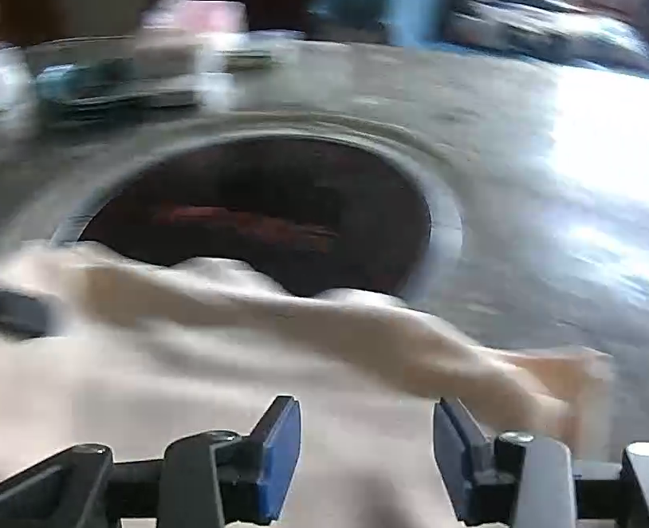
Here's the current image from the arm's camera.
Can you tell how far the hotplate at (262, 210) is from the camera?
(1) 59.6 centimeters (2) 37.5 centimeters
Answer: (2) 37.5 centimeters
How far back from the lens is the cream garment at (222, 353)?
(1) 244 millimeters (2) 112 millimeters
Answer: (1) 244 millimeters
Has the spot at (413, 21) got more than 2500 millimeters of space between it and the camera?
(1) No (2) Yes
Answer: (1) No
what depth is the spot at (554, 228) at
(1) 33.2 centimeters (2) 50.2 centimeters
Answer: (1) 33.2 centimeters
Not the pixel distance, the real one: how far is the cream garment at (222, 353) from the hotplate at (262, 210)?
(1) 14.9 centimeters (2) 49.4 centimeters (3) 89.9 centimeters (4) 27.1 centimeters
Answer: (1) 14.9 centimeters
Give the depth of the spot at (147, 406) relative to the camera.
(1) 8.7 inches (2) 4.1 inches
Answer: (1) 8.7 inches
